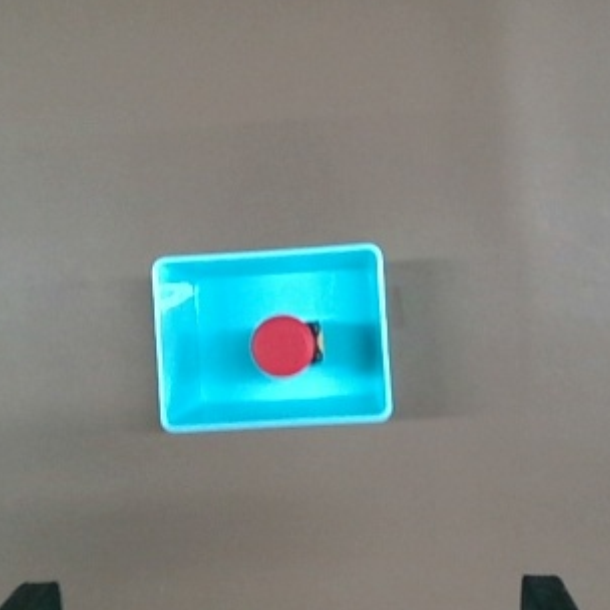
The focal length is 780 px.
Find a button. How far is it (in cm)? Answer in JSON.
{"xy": [283, 344], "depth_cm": 46.9}
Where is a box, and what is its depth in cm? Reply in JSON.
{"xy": [275, 410], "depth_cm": 51.3}
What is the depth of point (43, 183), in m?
0.561
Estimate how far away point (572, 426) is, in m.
0.536
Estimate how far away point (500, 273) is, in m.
0.542
